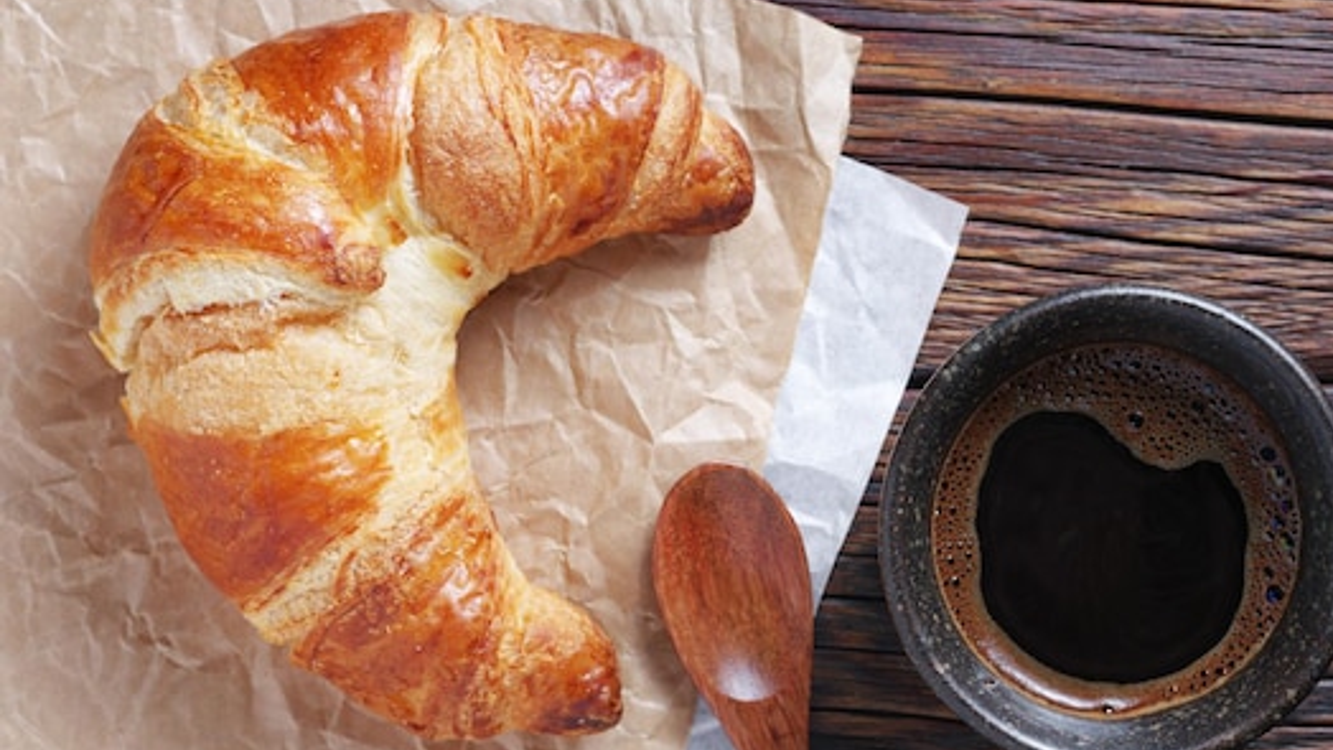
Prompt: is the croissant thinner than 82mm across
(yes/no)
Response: No.

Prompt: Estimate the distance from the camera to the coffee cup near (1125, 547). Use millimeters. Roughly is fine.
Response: 463mm.

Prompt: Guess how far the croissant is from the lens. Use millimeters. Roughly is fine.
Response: 439mm.

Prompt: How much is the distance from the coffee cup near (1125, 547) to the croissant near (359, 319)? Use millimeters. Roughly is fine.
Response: 147mm.

